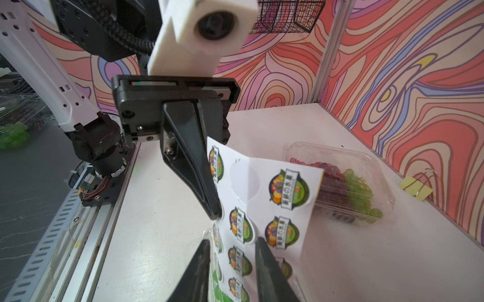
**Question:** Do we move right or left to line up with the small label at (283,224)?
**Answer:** right

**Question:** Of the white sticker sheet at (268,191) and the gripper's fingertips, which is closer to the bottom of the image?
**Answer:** the gripper's fingertips

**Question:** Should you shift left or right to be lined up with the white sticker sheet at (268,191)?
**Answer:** right

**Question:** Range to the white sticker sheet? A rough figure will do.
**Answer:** 3 in

